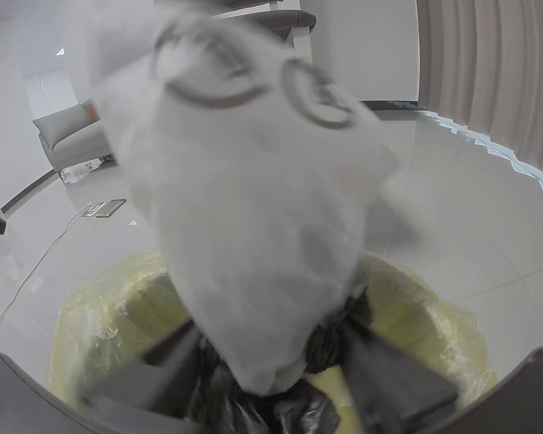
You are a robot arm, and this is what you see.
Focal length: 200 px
Which lies at a shorter distance from the camera: the spot at pixel (x=406, y=256) or the spot at pixel (x=344, y=28)? -> the spot at pixel (x=406, y=256)
Of the spot at pixel (x=423, y=117) and the spot at pixel (x=380, y=105), which sits deeper in the scene? -> the spot at pixel (x=380, y=105)
So how far away from us is the spot at pixel (x=424, y=98) in this picture? Roughly is fine. -> 1.3 metres
does the camera sit more than 1 metre from the spot at pixel (x=389, y=86)
(yes/no) -> yes
What's the camera's distance to the spot at pixel (x=388, y=115)? Roughly is fine. -> 1.4 metres
What's the straight distance from the spot at pixel (x=389, y=86) over to the spot at pixel (x=344, y=28)? Roughly is fine. -> 0.7 metres
